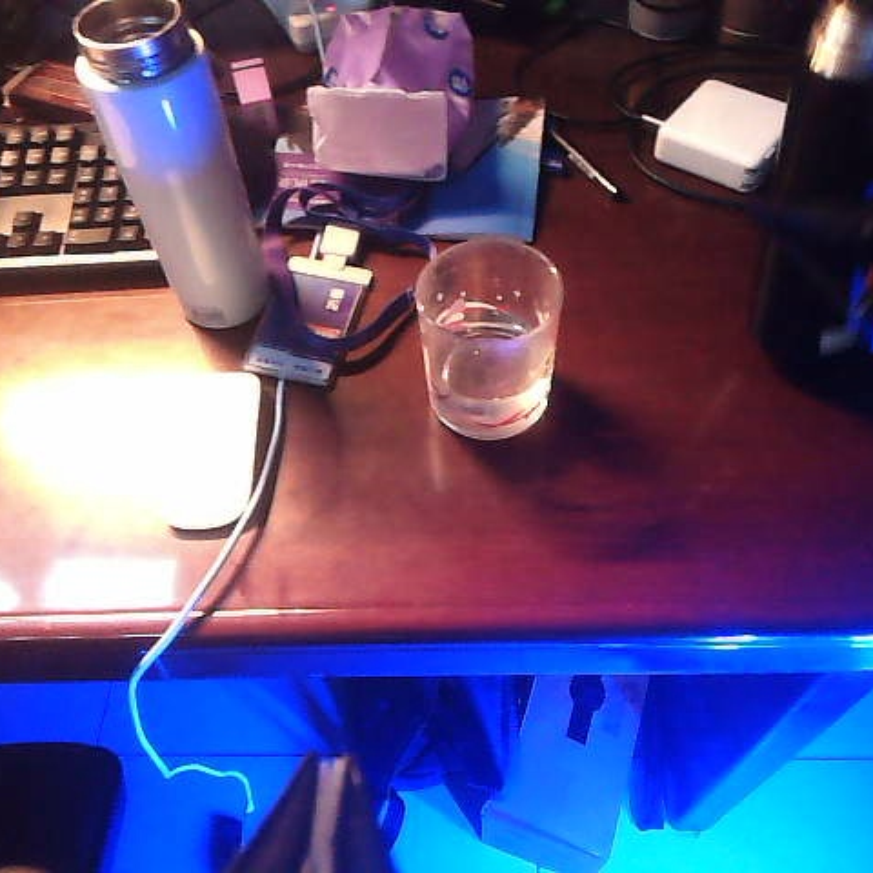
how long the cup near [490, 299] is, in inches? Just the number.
4.6

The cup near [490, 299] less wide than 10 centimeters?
Yes.

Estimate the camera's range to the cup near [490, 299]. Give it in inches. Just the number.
19.2

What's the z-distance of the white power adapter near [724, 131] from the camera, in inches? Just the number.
23.6

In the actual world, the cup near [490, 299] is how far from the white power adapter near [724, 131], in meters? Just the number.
0.252

